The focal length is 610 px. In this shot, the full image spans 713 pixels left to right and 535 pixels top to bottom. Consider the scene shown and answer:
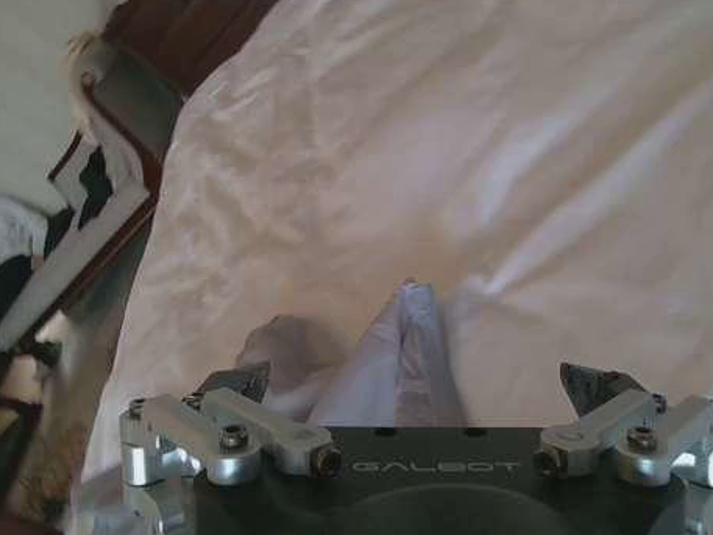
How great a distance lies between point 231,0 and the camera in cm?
284.4

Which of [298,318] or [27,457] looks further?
[27,457]

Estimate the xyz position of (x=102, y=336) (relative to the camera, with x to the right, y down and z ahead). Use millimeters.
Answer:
(-1418, 380, 3503)

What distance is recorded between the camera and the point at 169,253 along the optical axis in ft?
3.54

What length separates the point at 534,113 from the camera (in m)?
0.51

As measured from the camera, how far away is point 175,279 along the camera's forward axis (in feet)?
3.19

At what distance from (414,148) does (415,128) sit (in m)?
0.03

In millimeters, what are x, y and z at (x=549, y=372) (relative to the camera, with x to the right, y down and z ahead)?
(121, 65, 381)

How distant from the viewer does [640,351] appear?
0.34 m

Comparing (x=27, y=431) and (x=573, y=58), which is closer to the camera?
(x=573, y=58)

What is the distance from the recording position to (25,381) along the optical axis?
167.24 inches

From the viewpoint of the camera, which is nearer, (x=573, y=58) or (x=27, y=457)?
(x=573, y=58)

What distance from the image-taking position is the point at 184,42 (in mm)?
2959

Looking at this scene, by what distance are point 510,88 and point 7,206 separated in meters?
4.09

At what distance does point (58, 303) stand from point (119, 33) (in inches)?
64.29

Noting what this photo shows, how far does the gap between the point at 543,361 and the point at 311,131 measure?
1.916 feet

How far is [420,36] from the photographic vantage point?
776 mm

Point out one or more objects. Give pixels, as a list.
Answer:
- shirt [397,357]
